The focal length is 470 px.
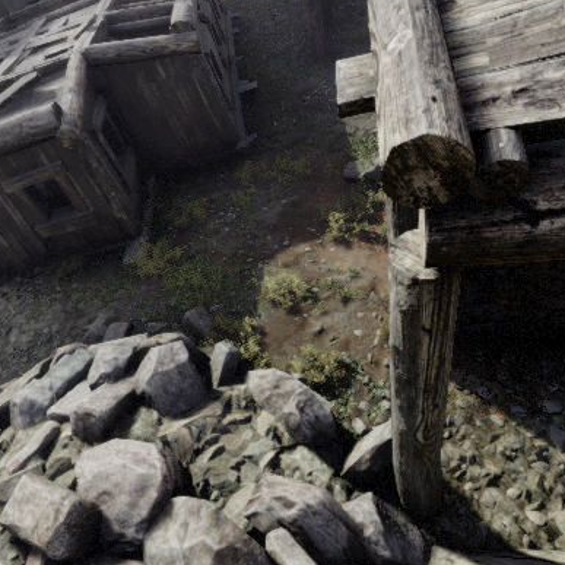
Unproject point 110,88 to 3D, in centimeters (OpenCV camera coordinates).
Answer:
(-372, -420, 936)

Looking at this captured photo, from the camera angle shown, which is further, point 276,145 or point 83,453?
point 276,145

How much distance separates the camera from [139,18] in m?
10.3

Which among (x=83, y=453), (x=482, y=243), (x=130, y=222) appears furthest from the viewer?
(x=130, y=222)

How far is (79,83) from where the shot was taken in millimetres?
8200

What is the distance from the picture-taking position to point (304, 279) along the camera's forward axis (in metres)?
7.88

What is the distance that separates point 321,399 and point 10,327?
249 inches

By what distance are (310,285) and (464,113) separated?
5387 millimetres

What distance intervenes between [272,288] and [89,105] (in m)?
5.13

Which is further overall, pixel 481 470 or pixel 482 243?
pixel 481 470

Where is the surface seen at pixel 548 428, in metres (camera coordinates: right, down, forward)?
(2.86, 1.56, 5.71)

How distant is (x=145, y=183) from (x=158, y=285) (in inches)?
105

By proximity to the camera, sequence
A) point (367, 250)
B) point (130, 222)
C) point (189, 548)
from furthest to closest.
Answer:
point (130, 222) > point (367, 250) > point (189, 548)

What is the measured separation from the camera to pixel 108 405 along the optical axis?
5565mm

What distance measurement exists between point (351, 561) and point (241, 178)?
741 cm

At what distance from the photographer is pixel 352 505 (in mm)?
5028

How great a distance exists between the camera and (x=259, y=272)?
27.0ft

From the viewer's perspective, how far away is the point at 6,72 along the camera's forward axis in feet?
30.6

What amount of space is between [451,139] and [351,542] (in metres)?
3.96

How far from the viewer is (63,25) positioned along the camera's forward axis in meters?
10.8

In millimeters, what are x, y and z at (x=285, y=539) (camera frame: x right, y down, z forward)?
(-8, 2284, 4456)

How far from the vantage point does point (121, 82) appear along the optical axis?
9318mm

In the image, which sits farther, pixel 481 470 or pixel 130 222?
pixel 130 222
